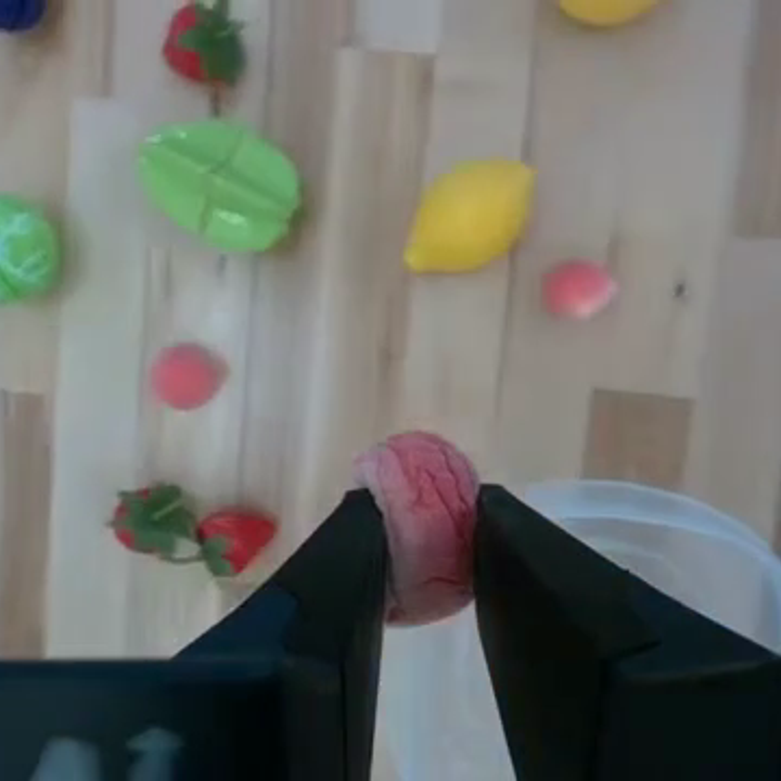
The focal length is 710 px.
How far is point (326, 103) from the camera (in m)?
0.328
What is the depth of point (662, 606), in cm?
6.7
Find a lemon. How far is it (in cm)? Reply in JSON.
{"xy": [474, 209], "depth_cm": 28.8}
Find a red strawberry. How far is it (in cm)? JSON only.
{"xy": [237, 530], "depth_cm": 32.7}
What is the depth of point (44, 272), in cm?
32.5
